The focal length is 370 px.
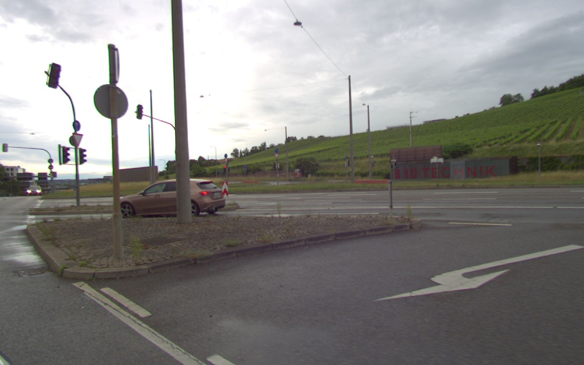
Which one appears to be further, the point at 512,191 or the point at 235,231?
the point at 512,191

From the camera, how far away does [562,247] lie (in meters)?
6.55

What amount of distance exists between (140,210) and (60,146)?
8313 mm

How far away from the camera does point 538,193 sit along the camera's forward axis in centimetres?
1647

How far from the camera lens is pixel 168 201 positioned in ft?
45.2

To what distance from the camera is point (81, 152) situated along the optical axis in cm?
2014

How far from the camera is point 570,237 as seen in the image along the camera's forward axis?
7329 mm

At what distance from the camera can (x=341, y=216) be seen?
11075 millimetres

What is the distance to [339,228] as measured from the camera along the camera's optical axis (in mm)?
8738

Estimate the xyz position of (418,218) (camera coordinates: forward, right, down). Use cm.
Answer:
(989, 336, 94)

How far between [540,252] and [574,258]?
0.48 metres

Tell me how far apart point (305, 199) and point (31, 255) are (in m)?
13.5

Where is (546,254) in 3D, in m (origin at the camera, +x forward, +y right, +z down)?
(6.14, 4.23, 1.16)

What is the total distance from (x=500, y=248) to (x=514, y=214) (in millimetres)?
5200

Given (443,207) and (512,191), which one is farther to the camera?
(512,191)

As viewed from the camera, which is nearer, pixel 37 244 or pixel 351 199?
pixel 37 244

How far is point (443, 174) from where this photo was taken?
184ft

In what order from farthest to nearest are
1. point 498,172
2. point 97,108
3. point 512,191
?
point 498,172
point 512,191
point 97,108

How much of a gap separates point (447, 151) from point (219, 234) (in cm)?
6003

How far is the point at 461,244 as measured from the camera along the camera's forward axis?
281 inches

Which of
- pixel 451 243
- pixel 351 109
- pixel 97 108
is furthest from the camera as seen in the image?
pixel 351 109

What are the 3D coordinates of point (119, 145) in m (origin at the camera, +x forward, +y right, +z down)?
(6.56, -3.02, -0.63)

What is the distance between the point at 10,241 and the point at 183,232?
4.84 meters
